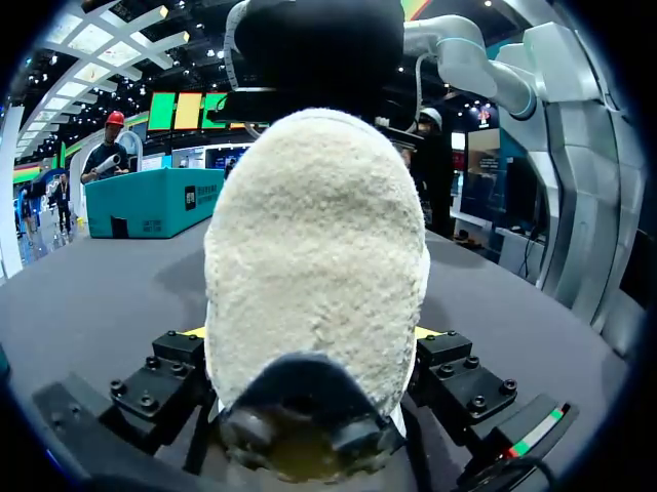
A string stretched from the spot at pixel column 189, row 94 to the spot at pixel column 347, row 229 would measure six hundred twenty-nine centimetres.
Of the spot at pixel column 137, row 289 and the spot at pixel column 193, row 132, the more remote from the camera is the spot at pixel column 193, row 132.
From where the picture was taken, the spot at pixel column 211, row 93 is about four hundred three centimetres away.
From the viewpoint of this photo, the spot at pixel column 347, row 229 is six centimetres away.
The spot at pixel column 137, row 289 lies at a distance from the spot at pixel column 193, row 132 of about five hundred seventy-five centimetres.
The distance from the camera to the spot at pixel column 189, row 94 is three hundred seventy-four centimetres.
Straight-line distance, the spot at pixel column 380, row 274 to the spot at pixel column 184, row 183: forty-nine centimetres.
